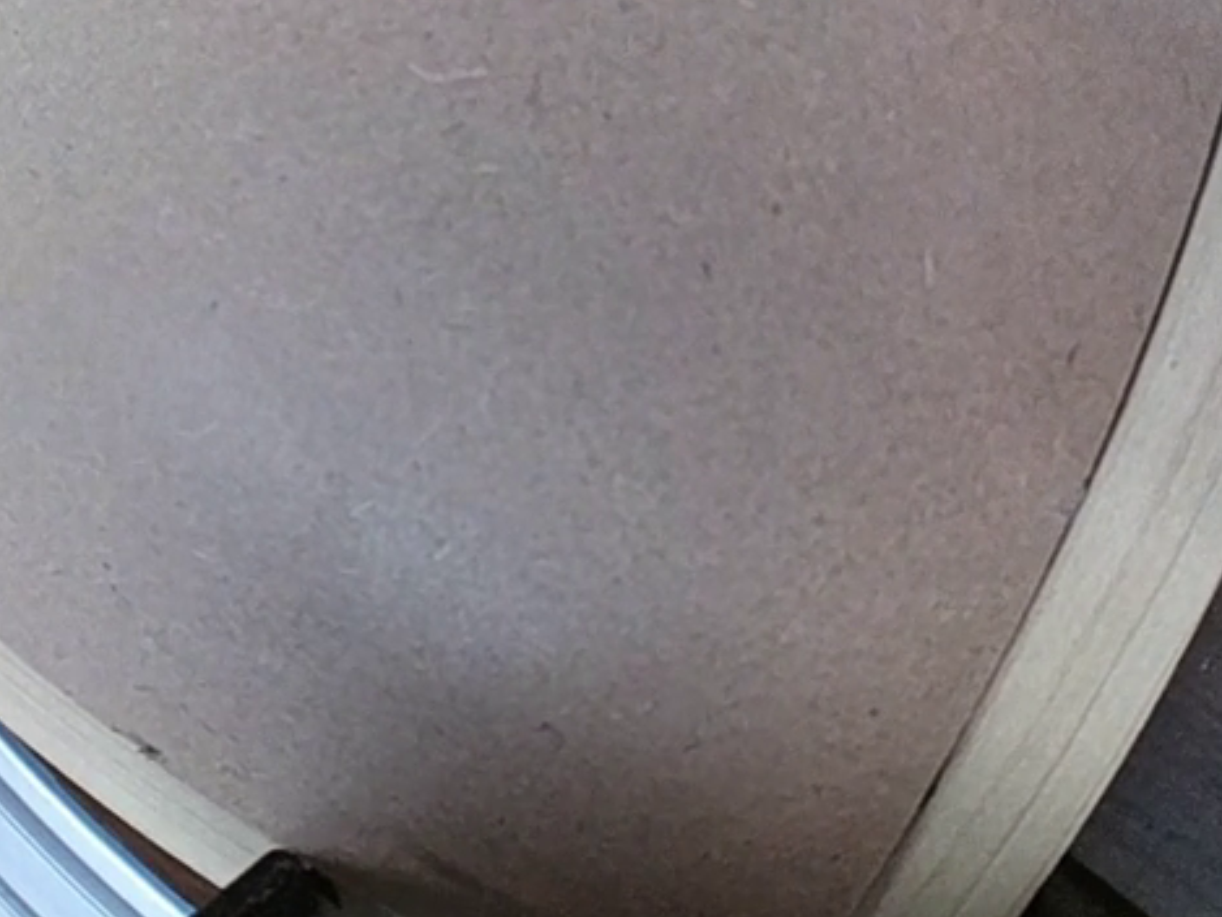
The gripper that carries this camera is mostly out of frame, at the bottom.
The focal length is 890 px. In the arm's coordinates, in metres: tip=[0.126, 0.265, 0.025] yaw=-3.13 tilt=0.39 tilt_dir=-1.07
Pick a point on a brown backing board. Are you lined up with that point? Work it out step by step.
Brown backing board: at (485, 311)
Spot straight below the gripper: (660, 908)
Error right in the picture ≈ -0.015 m
Error up in the picture ≈ 0.067 m
Picture right, in the arm's axes = (cos(yaw), sin(yaw)) = (cos(-3.13), sin(-3.13)) = (-1.000, -0.012)
Picture up, in the arm's axes = (-sin(yaw), cos(yaw)) = (0.012, -1.000)
Move = error right * picture right + error up * picture up = -0.015 * (-1.000, -0.012) + 0.067 * (0.012, -1.000) = (0.016, -0.067) m
Goal = tip + move = (0.126, 0.265) + (0.016, -0.067) = (0.142, 0.198) m
Distance to move = sqrt(0.016^2 + (-0.067)^2) = 0.069 m
Lined up (within 0.02 m)? 0.069 >= 0.02, so no
